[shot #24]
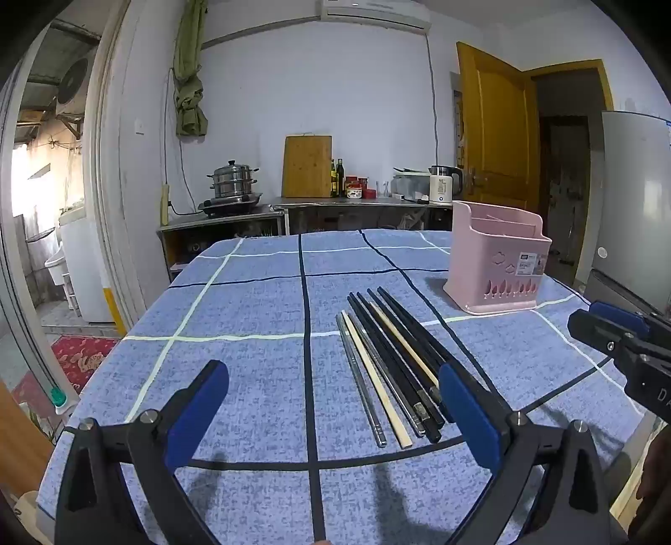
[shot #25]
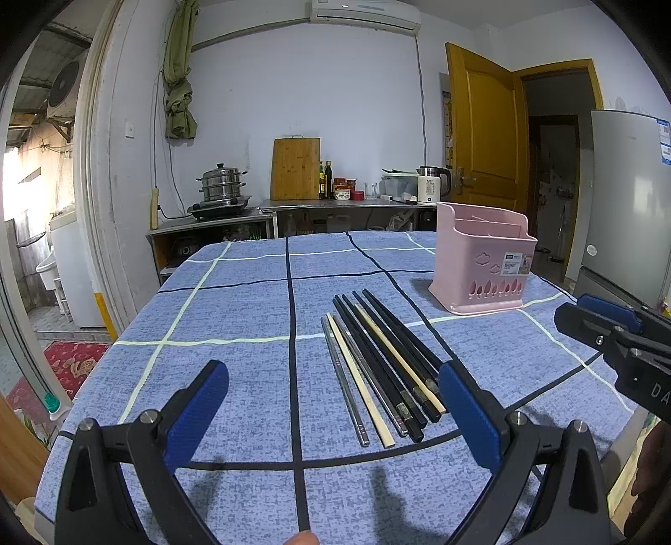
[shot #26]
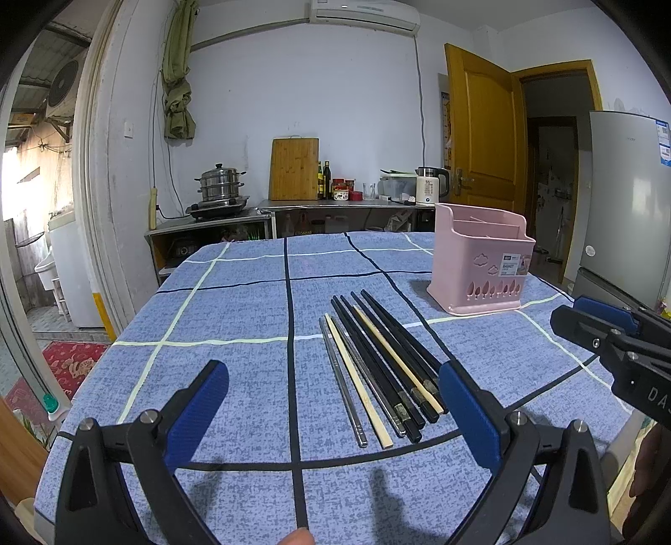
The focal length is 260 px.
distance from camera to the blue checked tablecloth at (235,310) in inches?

13.2

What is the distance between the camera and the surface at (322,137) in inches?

60.9

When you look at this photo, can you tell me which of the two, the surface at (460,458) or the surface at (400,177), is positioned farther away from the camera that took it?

surface at (400,177)

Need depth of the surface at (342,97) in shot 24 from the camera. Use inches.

56.3

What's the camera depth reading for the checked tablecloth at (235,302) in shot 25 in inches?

14.0

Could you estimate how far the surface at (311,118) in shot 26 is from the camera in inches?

58.4

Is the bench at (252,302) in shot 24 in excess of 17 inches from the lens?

No

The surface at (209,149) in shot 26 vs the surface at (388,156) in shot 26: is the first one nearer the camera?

Yes

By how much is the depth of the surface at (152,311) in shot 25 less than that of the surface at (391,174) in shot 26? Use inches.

46.4

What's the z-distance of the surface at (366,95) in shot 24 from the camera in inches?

56.3

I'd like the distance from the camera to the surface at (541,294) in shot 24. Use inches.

13.4

